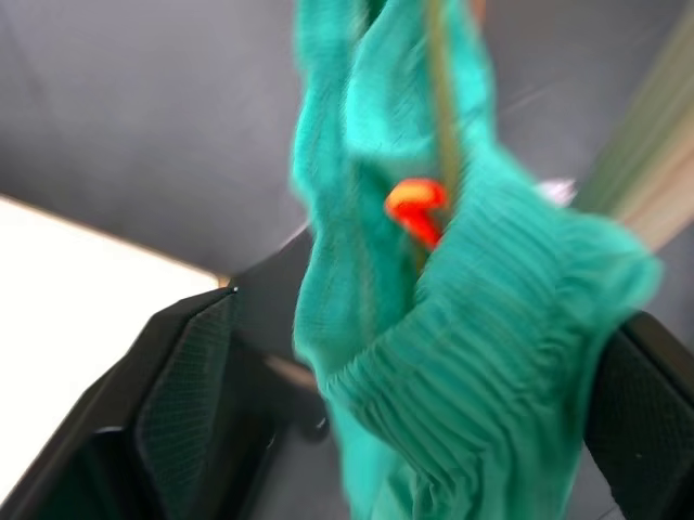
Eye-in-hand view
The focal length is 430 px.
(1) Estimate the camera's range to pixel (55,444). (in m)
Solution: 0.059
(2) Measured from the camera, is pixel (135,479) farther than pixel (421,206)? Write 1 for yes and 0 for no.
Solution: 0
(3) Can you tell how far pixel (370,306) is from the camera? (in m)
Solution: 0.109
